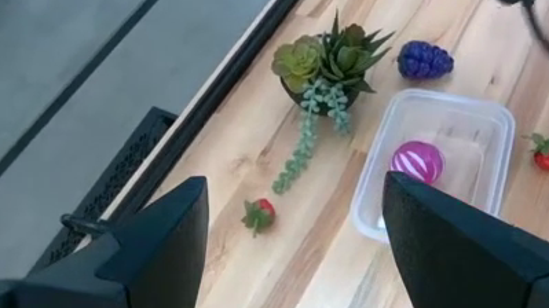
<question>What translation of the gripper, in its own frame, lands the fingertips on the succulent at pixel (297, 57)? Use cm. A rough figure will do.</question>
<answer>right 4 centimetres, down 6 centimetres, forward 41 centimetres</answer>
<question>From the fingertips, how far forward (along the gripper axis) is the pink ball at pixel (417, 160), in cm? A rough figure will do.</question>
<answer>30 centimetres</answer>
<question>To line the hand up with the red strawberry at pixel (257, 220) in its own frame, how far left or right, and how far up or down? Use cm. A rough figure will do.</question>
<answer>left 1 centimetre; down 21 centimetres</answer>
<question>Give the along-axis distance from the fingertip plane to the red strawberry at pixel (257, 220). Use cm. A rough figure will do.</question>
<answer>31 centimetres</answer>
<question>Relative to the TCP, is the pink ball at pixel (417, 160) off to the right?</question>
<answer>yes</answer>
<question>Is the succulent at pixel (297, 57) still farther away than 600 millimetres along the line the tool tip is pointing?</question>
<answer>no</answer>
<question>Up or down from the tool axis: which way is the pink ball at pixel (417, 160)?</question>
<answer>down</answer>
